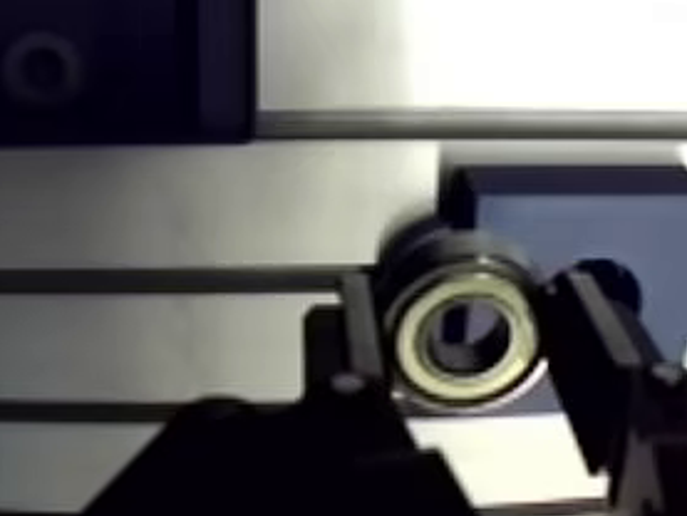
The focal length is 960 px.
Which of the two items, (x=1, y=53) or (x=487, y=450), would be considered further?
(x=487, y=450)

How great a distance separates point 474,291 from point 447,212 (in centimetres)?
11.3

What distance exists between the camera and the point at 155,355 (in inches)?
11.98

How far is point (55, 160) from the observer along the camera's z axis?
0.897 ft

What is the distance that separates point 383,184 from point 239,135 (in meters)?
0.057

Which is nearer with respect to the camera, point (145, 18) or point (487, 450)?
point (145, 18)

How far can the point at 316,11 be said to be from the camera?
0.260 metres

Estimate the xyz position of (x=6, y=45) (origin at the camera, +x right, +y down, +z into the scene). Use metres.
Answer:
(-0.094, -0.059, 0.249)

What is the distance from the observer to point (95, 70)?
25.4 centimetres

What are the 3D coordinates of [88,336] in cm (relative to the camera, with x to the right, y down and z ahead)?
(-8.2, 2.6, 30.0)

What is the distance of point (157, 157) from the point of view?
276mm

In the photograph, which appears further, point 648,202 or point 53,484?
point 53,484

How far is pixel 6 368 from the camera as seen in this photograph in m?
0.303

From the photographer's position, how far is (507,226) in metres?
0.266

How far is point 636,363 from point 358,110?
5.85 inches

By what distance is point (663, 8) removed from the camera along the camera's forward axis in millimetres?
267

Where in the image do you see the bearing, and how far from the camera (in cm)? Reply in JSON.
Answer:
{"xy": [469, 333], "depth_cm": 19.1}

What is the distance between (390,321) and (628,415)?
5.4 cm
